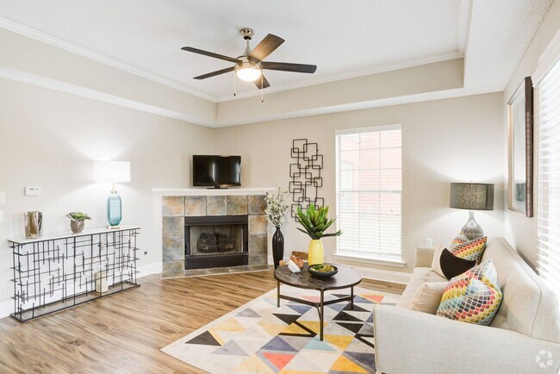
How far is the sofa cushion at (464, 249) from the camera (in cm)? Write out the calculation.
Endpoints: (447, 248), (485, 248)
Actual span ~ 34.0 cm
Apparent span = 485 - 447 = 38 px
Focal length ~ 310 px
Distance = focal length * actual span / apparent span = 310 * 34.0 / 38 = 277.4 cm
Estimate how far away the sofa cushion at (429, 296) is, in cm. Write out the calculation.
Endpoints: (410, 308), (448, 282)
Actual span ~ 28.1 cm
Apparent span = sqrt((448 - 410)**2 + (308 - 282)**2) = 46 px
Distance = focal length * actual span / apparent span = 310 * 28.1 / 46 = 189.4 cm
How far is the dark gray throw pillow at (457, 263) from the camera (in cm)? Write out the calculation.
Endpoints: (441, 251), (475, 265)
Actual span ~ 31.7 cm
Apparent span = sqrt((475 - 441)**2 + (265 - 251)**2) = 37 px
Distance = focal length * actual span / apparent span = 310 * 31.7 / 37 = 265.6 cm
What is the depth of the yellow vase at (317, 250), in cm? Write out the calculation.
Endpoints: (315, 239), (316, 264)
Actual span ~ 26.4 cm
Apparent span = sqrt((316 - 315)**2 + (264 - 239)**2) = 25 px
Distance = focal length * actual span / apparent span = 310 * 26.4 / 25 = 327.4 cm
